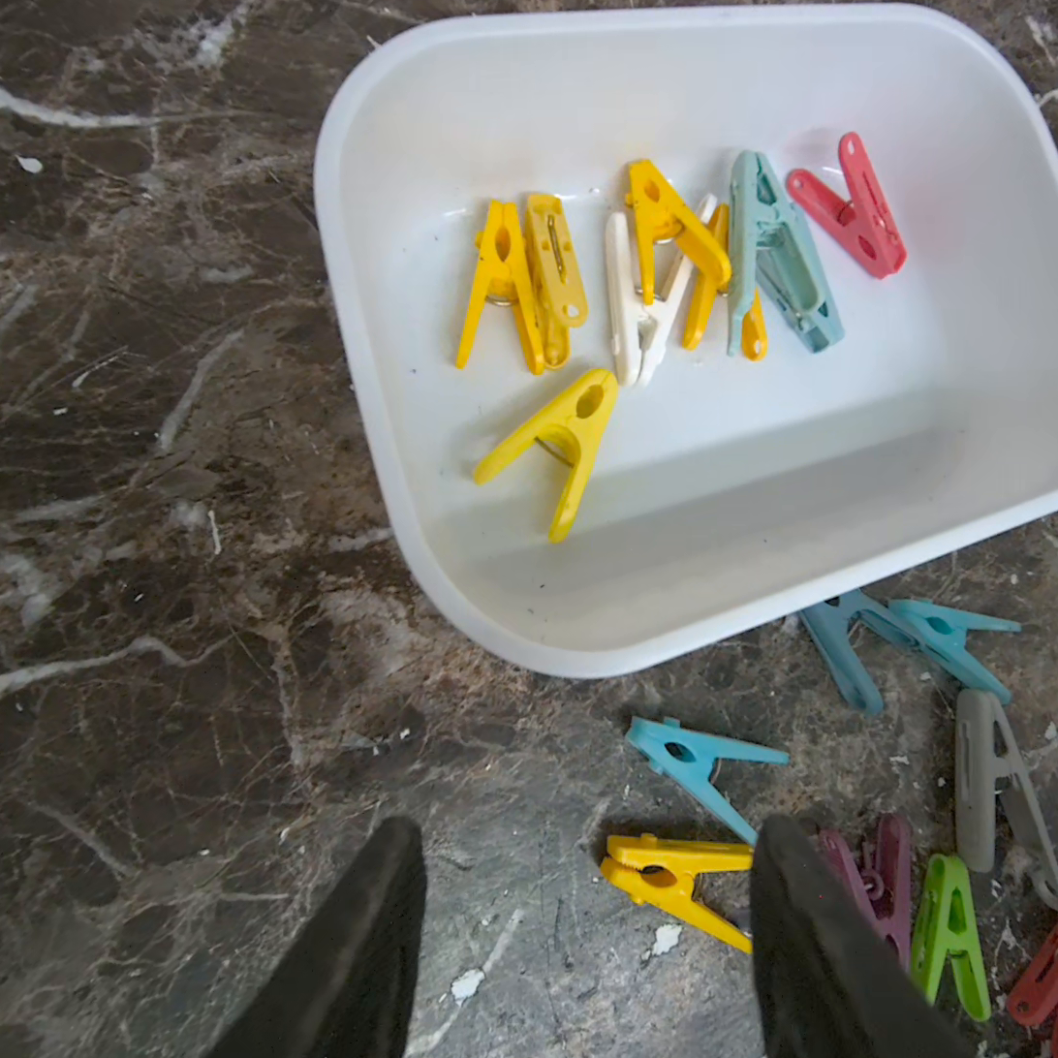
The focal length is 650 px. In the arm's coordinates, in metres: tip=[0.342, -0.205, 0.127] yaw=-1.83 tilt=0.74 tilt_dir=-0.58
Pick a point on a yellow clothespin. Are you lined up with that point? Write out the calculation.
Yellow clothespin: at (654, 868)
Where the gripper would land if lowered straight down: (481, 747)
Error right in the picture ≈ 0.056 m
Error up in the picture ≈ -0.037 m
Picture right, in the arm's axes = (cos(yaw), sin(yaw)) = (cos(-1.83), sin(-1.83)) = (-0.256, -0.967)
Picture up, in the arm's axes = (-sin(yaw), cos(yaw)) = (0.967, -0.256)
Move = error right × picture right + error up × picture up = 0.056 × (-0.256, -0.967) + (-0.037) × (0.967, -0.256) = (-0.050, -0.045) m
Target = tip + move = (0.342, -0.205) + (-0.050, -0.045) = (0.292, -0.250) m
Distance to move = √((-0.050)² + (-0.045)²) = 0.067 m
Lined up (within 0.02 m)? 0.067 ≥ 0.02, so no
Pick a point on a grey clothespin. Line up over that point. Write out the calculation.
Grey clothespin: at (983, 763)
Where the gripper would land if lowered straight down: (481, 747)
Error right in the picture ≈ 0.182 m
Error up in the picture ≈ -0.011 m
Picture right, in the arm's axes = (cos(yaw), sin(yaw)) = (cos(-1.83), sin(-1.83)) = (-0.256, -0.967)
Picture up, in the arm's axes = (-sin(yaw), cos(yaw)) = (0.967, -0.256)
Move = error right × picture right + error up × picture up = 0.182 × (-0.256, -0.967) + (-0.011) × (0.967, -0.256) = (-0.057, -0.173) m
Target = tip + move = (0.342, -0.205) + (-0.057, -0.173) = (0.285, -0.378) m
Distance to move = √((-0.057)² + (-0.173)²) = 0.182 m
Lined up already (within 0.02 m)? 0.182 ≥ 0.02, so no
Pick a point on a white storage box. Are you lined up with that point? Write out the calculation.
White storage box: at (796, 473)
Where the gripper would land if lowered straight down: (481, 747)
Error right in the picture ≈ 0.115 m
Error up in the picture ≈ 0.088 m
Picture right, in the arm's axes = (cos(yaw), sin(yaw)) = (cos(-1.83), sin(-1.83)) = (-0.256, -0.967)
Picture up, in the arm's axes = (-sin(yaw), cos(yaw)) = (0.967, -0.256)
Move = error right × picture right + error up × picture up = 0.115 × (-0.256, -0.967) + 0.088 × (0.967, -0.256) = (0.056, -0.134) m
Target = tip + move = (0.342, -0.205) + (0.056, -0.134) = (0.398, -0.339) m
Distance to move = √(0.056² + (-0.134)²) = 0.145 m
Lined up (within 0.02 m)? 0.145 ≥ 0.02, so no
